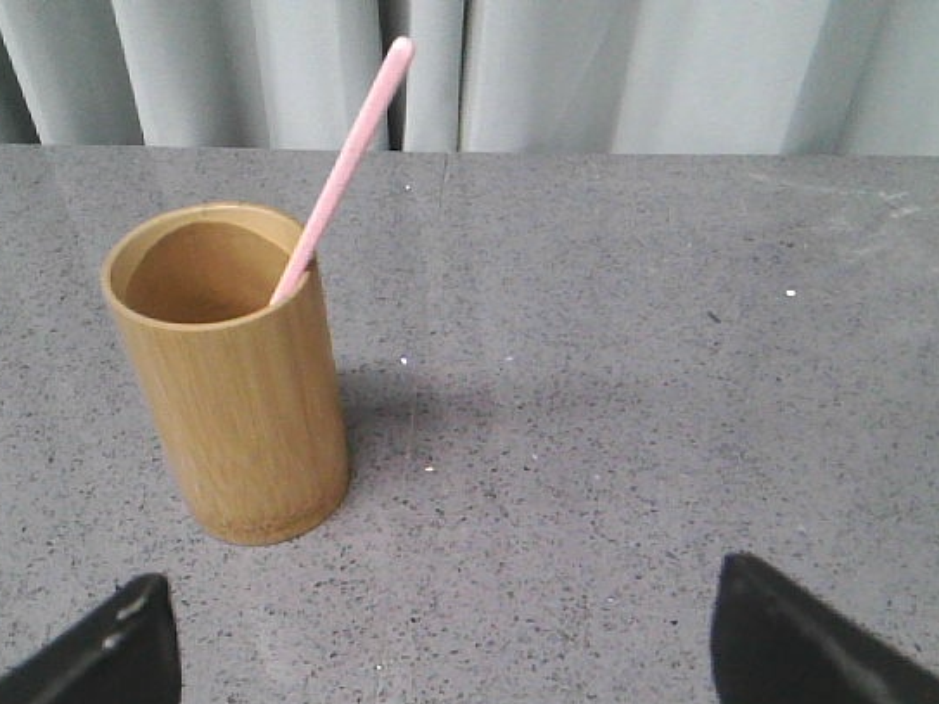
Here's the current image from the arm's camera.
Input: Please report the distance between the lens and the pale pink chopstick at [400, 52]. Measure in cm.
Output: 25.3 centimeters.
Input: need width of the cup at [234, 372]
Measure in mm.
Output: 73 millimeters.
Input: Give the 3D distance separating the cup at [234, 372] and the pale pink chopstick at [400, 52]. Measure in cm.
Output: 12.3 centimeters.
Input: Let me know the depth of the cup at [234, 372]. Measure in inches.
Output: 12.0 inches.
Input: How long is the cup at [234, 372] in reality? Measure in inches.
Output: 5.8 inches.
